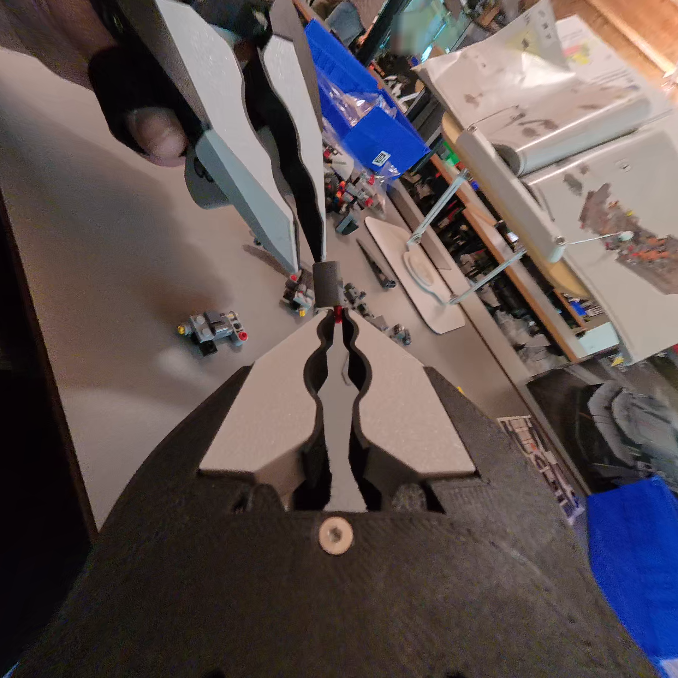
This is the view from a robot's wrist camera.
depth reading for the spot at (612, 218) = 0.341 meters
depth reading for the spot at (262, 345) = 0.206 meters
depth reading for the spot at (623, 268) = 0.329 meters
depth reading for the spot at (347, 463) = 0.202 meters
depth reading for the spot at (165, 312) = 0.172 meters
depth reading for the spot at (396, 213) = 0.604 meters
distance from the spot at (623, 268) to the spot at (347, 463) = 0.386 meters
